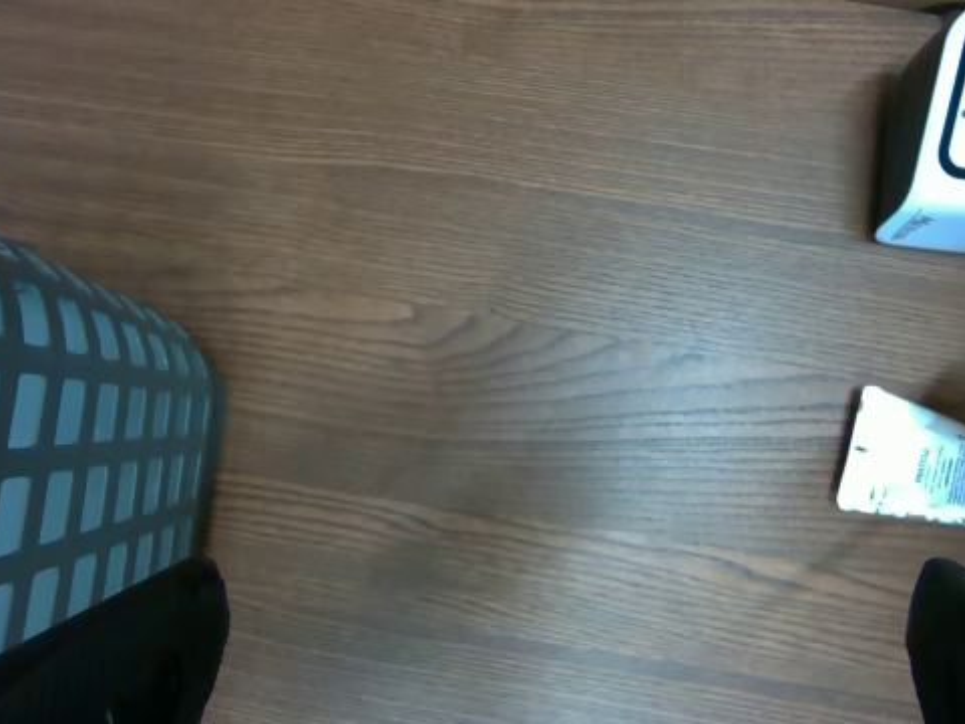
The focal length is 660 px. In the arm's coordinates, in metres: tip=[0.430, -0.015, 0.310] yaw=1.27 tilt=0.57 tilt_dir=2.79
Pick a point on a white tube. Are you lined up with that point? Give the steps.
White tube: pixel (931, 471)
Going straight down, the gripper lands at: (537, 474)
Error right in the picture: about 0.248 m
Error up in the picture: about 0.004 m
Picture right, in the arm's axes = (cos(yaw), sin(yaw)) = (cos(1.27), sin(1.27)) = (0.296, 0.955)
Picture up, in the arm's axes = (-sin(yaw), cos(yaw)) = (-0.955, 0.296)
Move = error right * picture right + error up * picture up = 0.248 * (0.296, 0.955) + 0.004 * (-0.955, 0.296) = (0.070, 0.238) m
Target = tip + move = (0.430, -0.015) + (0.070, 0.238) = (0.500, 0.223) m
Length of the move = sqrt(0.070^2 + 0.238^2) = 0.248 m
Lined up (within 0.02 m)? 0.248 >= 0.02, so no
